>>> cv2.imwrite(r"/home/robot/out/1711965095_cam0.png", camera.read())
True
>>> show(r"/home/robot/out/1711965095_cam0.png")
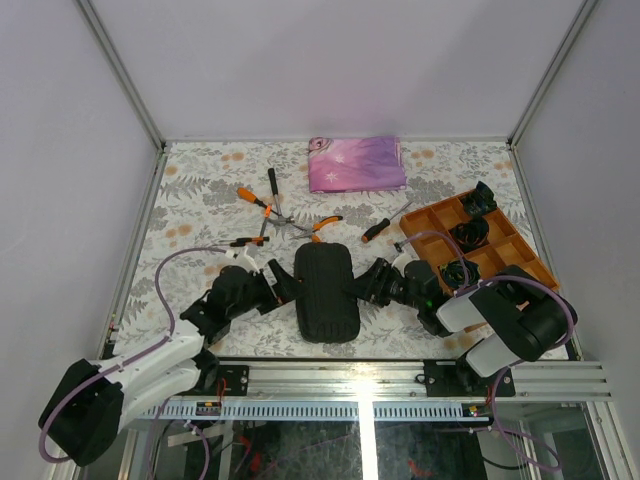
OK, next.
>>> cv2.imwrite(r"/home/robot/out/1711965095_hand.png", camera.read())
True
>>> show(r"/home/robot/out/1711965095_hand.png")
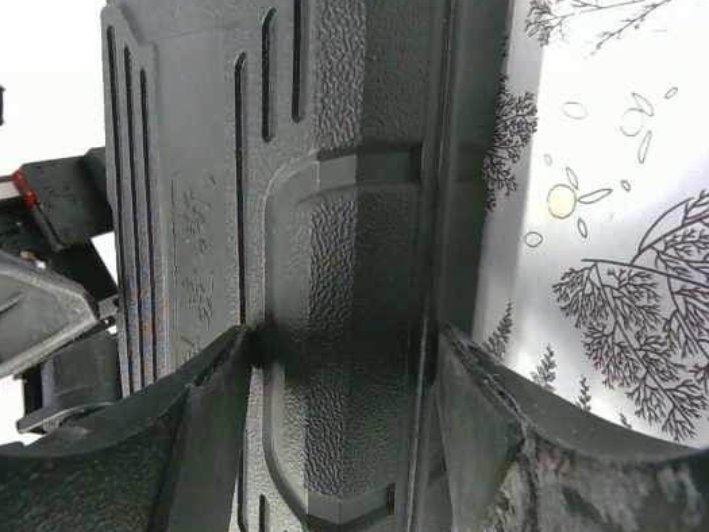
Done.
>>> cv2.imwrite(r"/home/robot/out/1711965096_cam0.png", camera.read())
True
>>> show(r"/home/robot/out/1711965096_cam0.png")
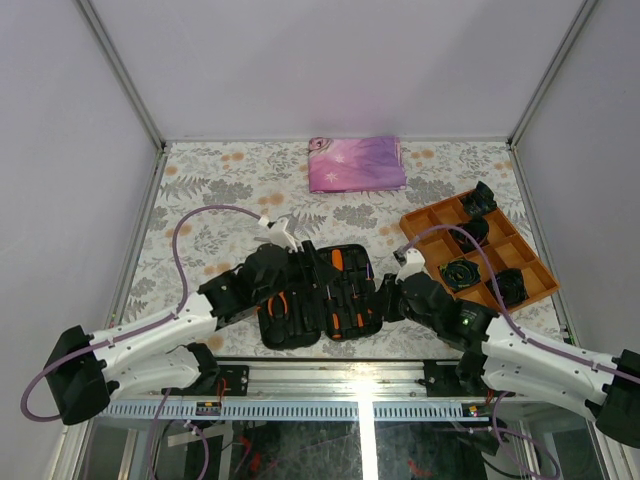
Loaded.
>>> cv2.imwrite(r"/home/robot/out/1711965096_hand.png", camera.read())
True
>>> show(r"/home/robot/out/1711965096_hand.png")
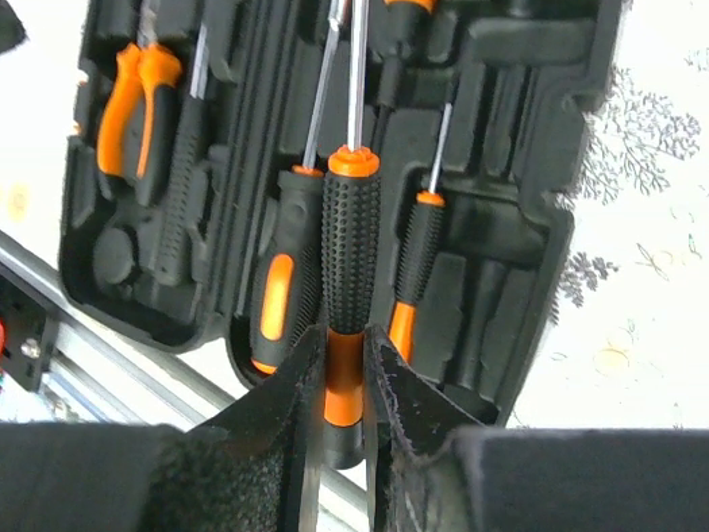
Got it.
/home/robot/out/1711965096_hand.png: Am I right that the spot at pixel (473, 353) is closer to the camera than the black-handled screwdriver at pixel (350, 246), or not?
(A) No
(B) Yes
(A)

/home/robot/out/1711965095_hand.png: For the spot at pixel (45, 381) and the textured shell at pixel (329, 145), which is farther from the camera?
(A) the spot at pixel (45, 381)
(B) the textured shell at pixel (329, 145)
(A)

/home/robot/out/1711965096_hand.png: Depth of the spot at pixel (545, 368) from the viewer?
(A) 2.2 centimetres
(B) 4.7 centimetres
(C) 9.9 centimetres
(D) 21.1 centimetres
(D)

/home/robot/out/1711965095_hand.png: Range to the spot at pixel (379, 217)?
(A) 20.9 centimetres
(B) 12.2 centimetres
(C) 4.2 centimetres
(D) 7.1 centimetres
(B)

